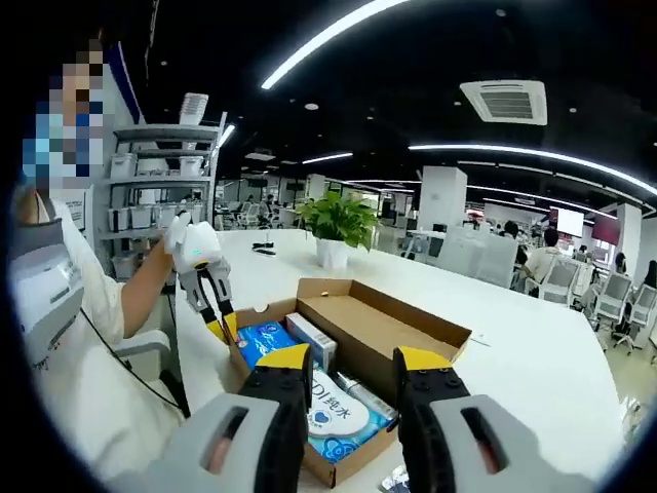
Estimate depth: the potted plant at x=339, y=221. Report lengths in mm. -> 862 millimetres
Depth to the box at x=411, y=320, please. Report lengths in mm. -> 391 millimetres
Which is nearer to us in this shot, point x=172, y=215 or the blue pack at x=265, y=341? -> the blue pack at x=265, y=341
